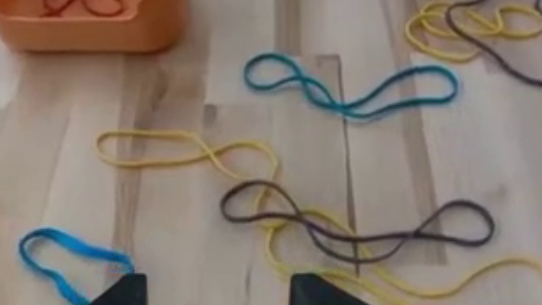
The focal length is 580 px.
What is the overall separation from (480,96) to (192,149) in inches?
6.98

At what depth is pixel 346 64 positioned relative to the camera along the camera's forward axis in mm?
394

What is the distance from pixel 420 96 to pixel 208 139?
13.3 centimetres

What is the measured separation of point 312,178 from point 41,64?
21.0 centimetres

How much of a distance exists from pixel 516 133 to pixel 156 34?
0.227 metres

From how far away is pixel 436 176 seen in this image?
1.111 ft

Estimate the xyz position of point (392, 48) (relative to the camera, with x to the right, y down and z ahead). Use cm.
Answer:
(7.7, -6.7, 40.3)

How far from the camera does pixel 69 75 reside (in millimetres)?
387

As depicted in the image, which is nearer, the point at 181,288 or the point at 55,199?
the point at 181,288

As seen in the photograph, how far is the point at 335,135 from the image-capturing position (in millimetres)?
356

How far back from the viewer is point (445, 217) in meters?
0.322

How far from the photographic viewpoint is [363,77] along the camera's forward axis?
15.23 inches

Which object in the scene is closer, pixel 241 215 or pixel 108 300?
pixel 108 300

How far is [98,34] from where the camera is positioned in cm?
37.7

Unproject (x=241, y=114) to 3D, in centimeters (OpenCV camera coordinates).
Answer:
(-2.0, -2.4, 36.6)

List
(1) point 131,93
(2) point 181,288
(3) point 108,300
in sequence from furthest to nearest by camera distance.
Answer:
(1) point 131,93 > (2) point 181,288 > (3) point 108,300

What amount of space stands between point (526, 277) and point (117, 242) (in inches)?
8.20

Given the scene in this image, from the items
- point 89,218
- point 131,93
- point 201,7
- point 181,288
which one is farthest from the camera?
point 201,7

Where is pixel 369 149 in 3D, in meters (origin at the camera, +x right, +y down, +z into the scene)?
(0.055, -0.001, 0.350)

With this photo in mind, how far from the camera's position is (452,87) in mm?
381

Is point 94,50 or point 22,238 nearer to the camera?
point 22,238

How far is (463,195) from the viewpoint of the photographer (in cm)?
33.1
